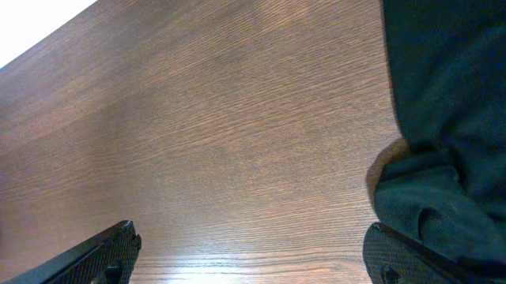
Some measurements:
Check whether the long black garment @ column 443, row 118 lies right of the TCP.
Yes
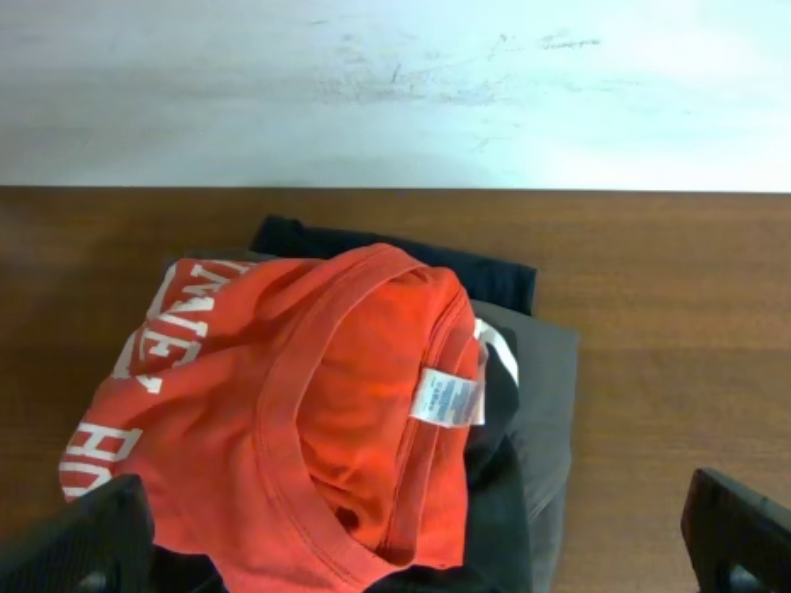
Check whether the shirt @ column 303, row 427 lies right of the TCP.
No
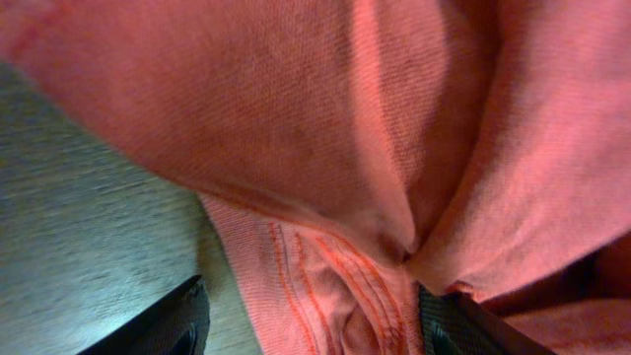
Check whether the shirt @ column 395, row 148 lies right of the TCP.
Yes
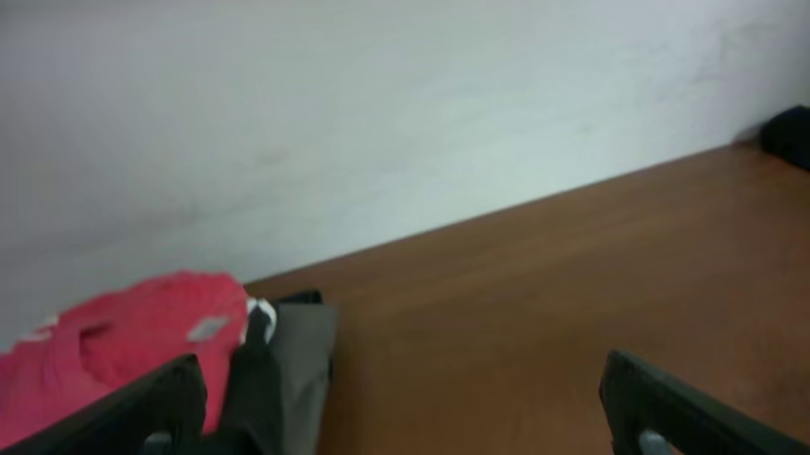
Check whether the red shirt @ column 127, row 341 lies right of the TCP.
No
